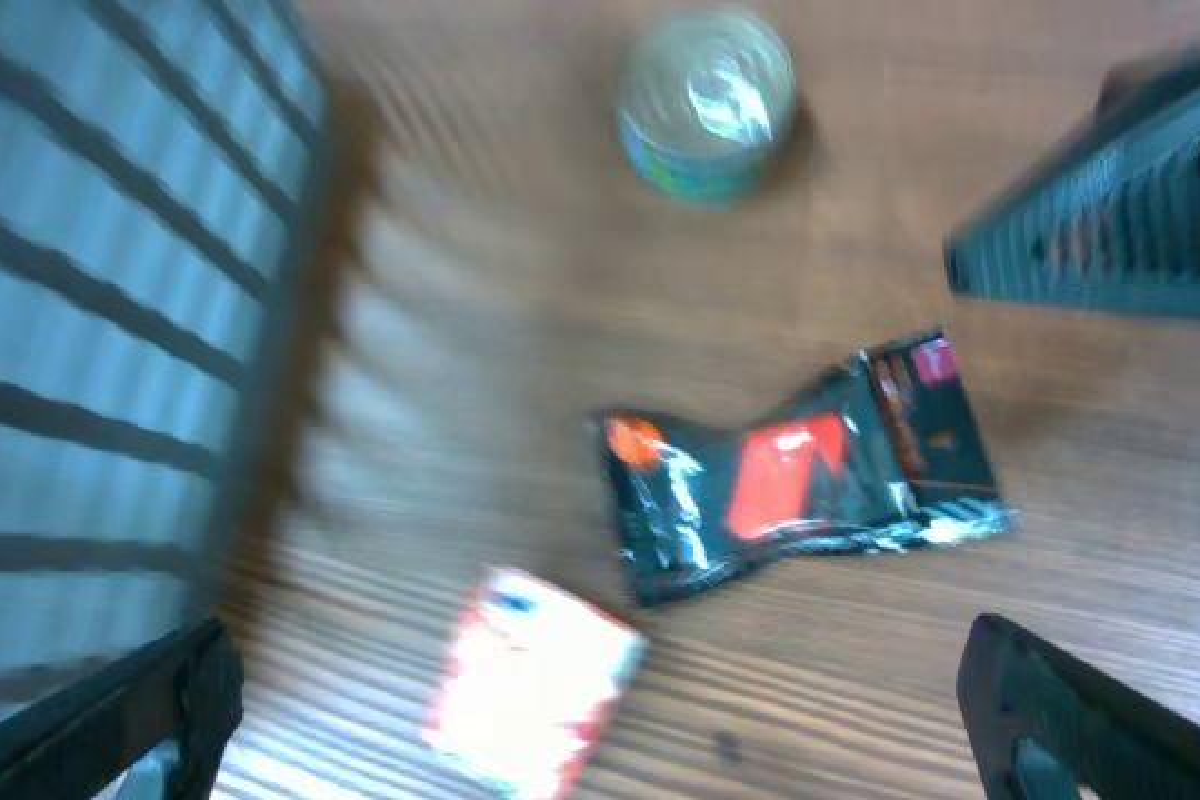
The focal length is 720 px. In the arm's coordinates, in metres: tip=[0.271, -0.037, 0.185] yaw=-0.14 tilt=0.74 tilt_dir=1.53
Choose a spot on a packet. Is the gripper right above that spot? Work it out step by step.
Packet: pixel (854, 476)
Where the gripper would land: (640, 625)
Gap right in the image ≈ 0.083 m
Gap up in the image ≈ 0.055 m
Image right, in the arm's axes = (cos(yaw), sin(yaw)) = (cos(-0.14), sin(-0.14)) = (0.990, -0.140)
Image up, in the arm's axes = (-sin(yaw), cos(yaw)) = (0.140, 0.990)
Move = gap right × image right + gap up × image up = 0.083 × (0.990, -0.140) + 0.055 × (0.140, 0.990) = (0.090, 0.043) m
New position = tip + move = (0.271, -0.037) + (0.090, 0.043) = (0.361, 0.006) m
Distance to move = √(0.090² + 0.043²) = 0.100 m
Lined up (within 0.02 m)? 0.100 ≥ 0.02, so no
